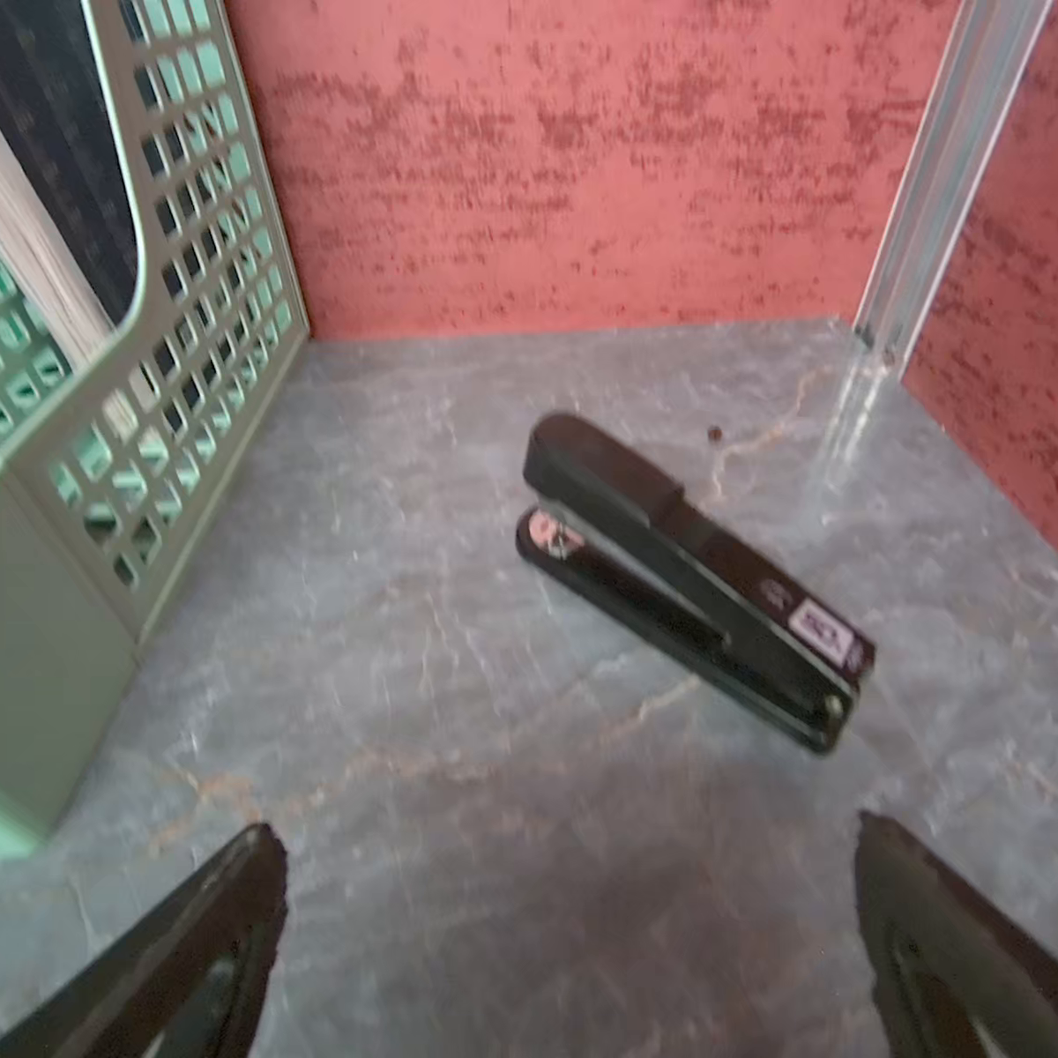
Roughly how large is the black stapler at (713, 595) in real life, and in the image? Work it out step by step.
Actual size ~ 14.1 cm
Opposite edges: (525, 468), (858, 693)
Size in pixels = sqrt((858 - 525)**2 + (693 - 468)**2) = 402 px
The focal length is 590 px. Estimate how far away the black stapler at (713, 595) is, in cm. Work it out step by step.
Distance = focal length * actual size / size in pixels = 590 * 14.1 / 402 = 20.7 cm
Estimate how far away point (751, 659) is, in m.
0.21
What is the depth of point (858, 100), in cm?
38.4
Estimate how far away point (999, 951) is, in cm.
6.6
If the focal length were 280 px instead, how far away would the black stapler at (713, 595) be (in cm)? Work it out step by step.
Distance = focal length * actual size / size in pixels = 280 * 14.1 / 402 = 9.8 cm
